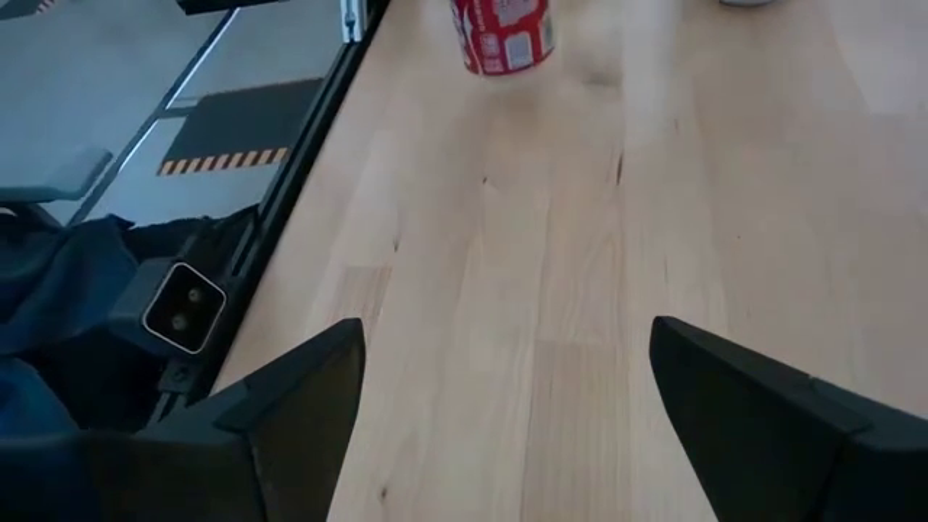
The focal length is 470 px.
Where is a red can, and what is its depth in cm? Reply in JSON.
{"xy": [503, 28], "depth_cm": 32.9}
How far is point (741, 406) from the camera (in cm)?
7.6
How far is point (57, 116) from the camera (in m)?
2.14
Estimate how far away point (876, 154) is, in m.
0.27
